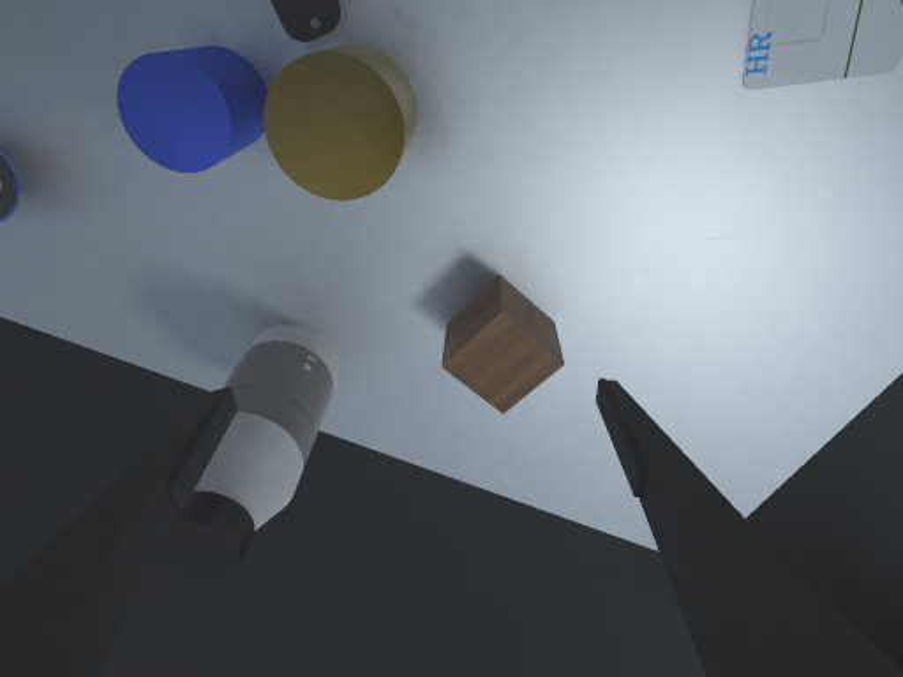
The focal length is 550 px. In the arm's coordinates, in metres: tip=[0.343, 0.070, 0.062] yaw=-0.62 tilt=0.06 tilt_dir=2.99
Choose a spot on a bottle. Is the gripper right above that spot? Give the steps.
Bottle: pixel (254, 452)
Spot straight below the gripper: (442, 234)
Offset right in the image ≈ -0.065 m
Offset up in the image ≈ -0.053 m
Image right, in the arm's axes = (cos(yaw), sin(yaw)) = (cos(-0.62), sin(-0.62)) = (0.814, -0.581)
Image up, in the arm's axes = (-sin(yaw), cos(yaw)) = (0.581, 0.814)
Move = offset right · image right + offset up · image up = -0.065 · (0.814, -0.581) + (-0.053) · (0.581, 0.814) = (-0.084, -0.005) m
New position = tip + move = (0.343, 0.070) + (-0.084, -0.005) = (0.259, 0.065) m
Length of the move = √((-0.084)² + (-0.005)²) = 0.084 m
Lined up (within 0.02 m)? 0.084 ≥ 0.02, so no
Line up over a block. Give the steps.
Block: pixel (501, 346)
Spot straight below the gripper: (442, 234)
Offset right in the image ≈ 0.026 m
Offset up in the image ≈ -0.036 m
Image right, in the arm's axes = (cos(yaw), sin(yaw)) = (cos(-0.62), sin(-0.62)) = (0.814, -0.581)
Image up, in the arm's axes = (-sin(yaw), cos(yaw)) = (0.581, 0.814)
Move = offset right · image right + offset up · image up = 0.026 · (0.814, -0.581) + (-0.036) · (0.581, 0.814) = (0.000, -0.044) m
New position = tip + move = (0.343, 0.070) + (0.000, -0.044) = (0.343, 0.026) m
Length of the move = √(0.000² + (-0.044)²) = 0.044 m
Already lined up (within 0.02 m)? 0.044 ≥ 0.02, so no
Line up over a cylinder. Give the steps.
Cylinder: pixel (341, 120)
Spot straight below the gripper: (442, 234)
Offset right in the image ≈ -0.029 m
Offset up in the image ≈ 0.053 m
Image right, in the arm's axes = (cos(yaw), sin(yaw)) = (cos(-0.62), sin(-0.62)) = (0.814, -0.581)
Image up, in the arm's axes = (-sin(yaw), cos(yaw)) = (0.581, 0.814)
Move = offset right · image right + offset up · image up = -0.029 · (0.814, -0.581) + 0.053 · (0.581, 0.814) = (0.007, 0.060) m
New position = tip + move = (0.343, 0.070) + (0.007, 0.060) = (0.350, 0.130) m
Length of the move = √(0.007² + 0.060²) = 0.060 m
Already lined up (within 0.02 m)? 0.060 ≥ 0.02, so no
